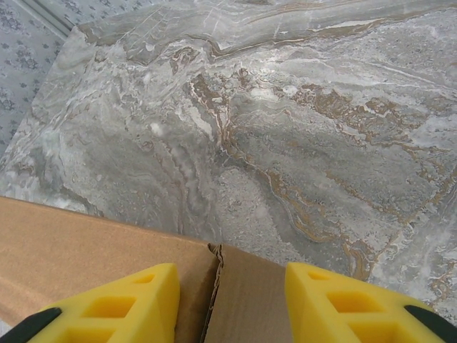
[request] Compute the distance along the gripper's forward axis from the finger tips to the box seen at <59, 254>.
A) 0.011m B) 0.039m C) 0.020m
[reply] B
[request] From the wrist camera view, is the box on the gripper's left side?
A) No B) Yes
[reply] B
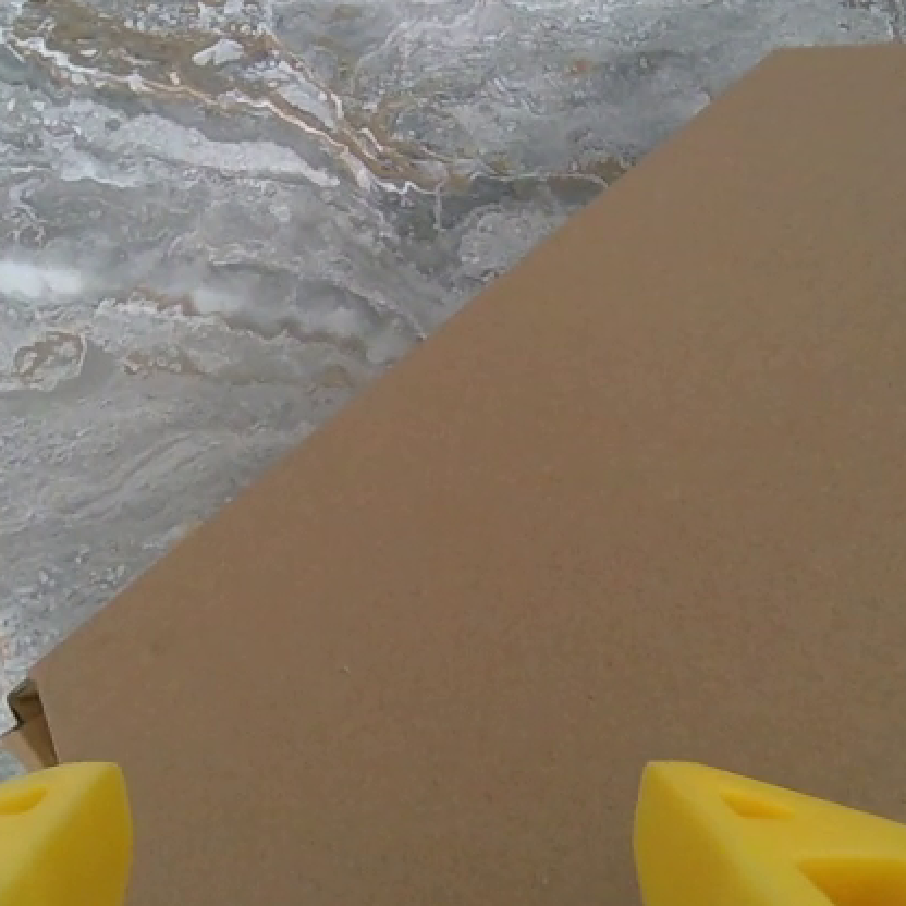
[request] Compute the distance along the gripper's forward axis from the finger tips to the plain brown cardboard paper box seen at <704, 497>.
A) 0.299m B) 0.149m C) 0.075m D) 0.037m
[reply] C
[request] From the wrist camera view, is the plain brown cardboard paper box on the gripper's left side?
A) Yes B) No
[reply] B
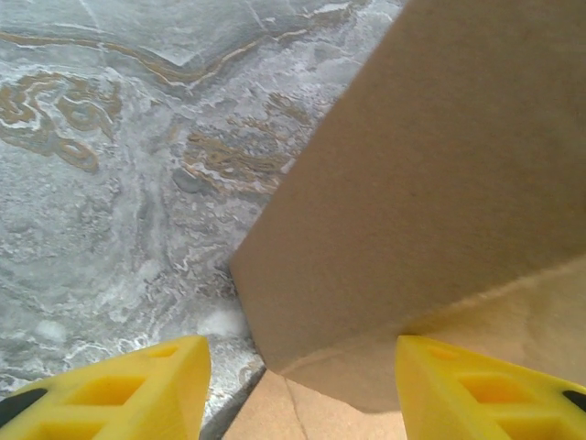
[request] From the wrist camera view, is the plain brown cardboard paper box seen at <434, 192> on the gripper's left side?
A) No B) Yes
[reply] A
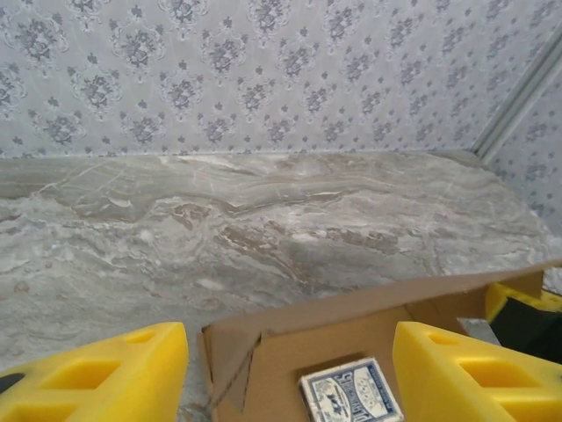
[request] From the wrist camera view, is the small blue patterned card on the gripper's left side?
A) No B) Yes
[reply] A
